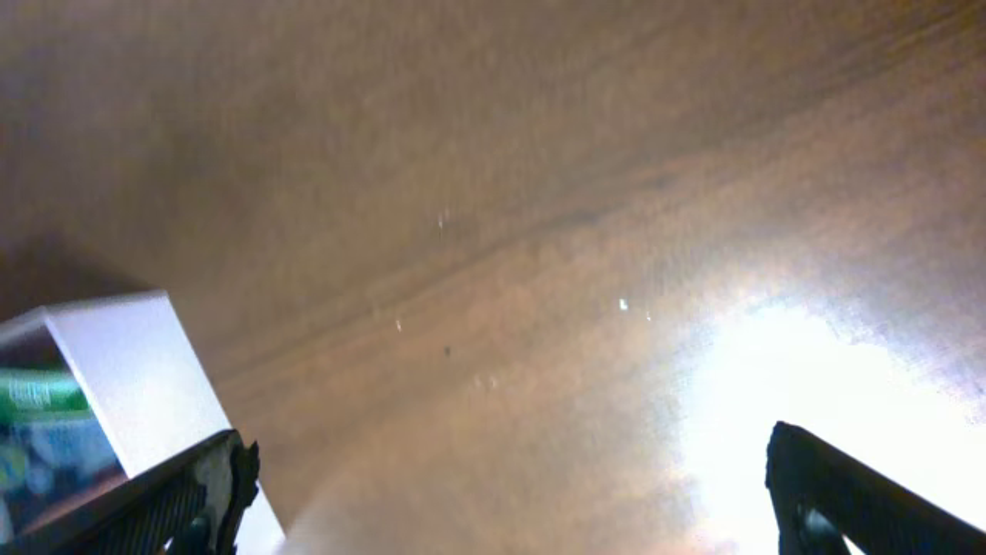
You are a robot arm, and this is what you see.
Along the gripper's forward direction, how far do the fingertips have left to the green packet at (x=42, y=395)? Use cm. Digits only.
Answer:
13.3
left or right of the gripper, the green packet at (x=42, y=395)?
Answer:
left
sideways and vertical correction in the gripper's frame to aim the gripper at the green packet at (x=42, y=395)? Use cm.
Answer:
23.1 left; 9.1 down
